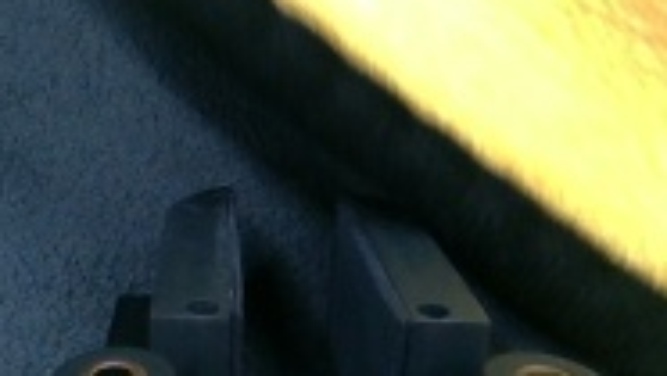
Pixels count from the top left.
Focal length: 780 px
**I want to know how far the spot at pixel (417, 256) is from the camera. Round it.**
around 0.09 m

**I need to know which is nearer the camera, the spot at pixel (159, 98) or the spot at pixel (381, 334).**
the spot at pixel (381, 334)

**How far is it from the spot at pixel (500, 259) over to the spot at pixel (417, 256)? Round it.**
around 0.02 m

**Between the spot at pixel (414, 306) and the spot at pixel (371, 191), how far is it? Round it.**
around 0.04 m

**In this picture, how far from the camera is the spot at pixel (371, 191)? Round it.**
around 0.12 m

